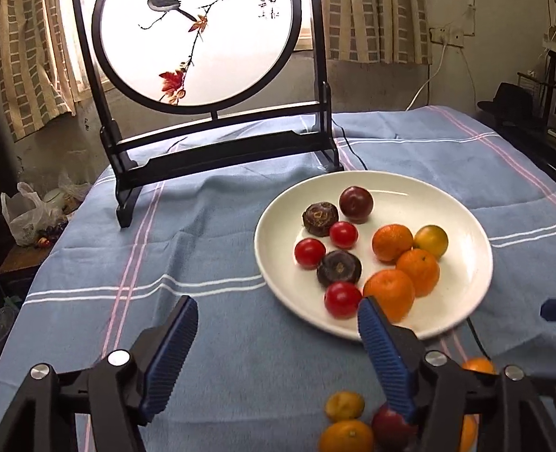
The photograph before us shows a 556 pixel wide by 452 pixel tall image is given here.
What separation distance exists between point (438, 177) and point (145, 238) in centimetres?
45.5

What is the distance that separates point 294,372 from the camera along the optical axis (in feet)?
0.70

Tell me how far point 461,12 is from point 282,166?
1.21 metres

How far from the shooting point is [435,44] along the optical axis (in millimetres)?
923

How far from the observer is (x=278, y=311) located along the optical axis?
26.3cm

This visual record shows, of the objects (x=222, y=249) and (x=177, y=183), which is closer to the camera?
(x=222, y=249)

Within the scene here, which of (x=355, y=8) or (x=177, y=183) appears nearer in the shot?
(x=177, y=183)

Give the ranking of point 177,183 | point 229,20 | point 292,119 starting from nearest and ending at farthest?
point 229,20, point 177,183, point 292,119

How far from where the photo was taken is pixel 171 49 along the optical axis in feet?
1.09

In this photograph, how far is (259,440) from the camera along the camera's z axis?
170mm

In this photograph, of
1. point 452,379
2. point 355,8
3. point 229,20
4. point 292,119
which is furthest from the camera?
point 355,8

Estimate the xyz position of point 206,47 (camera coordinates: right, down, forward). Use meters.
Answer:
(-0.101, -0.251, 0.345)

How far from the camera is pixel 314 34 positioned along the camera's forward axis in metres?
0.35

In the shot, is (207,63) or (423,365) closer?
(423,365)

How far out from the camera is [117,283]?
0.30 meters

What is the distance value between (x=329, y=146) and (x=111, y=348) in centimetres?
40.2

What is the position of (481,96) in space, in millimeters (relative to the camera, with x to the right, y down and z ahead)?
(984, -630, 1046)

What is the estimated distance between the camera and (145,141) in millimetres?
404

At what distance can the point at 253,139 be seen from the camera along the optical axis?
446 millimetres

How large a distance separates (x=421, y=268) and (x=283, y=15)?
37.9cm

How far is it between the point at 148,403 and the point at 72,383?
0.095 ft

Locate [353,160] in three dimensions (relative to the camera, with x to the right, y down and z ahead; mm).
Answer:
(132, -114, 487)

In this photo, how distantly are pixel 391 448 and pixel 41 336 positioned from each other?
363 millimetres
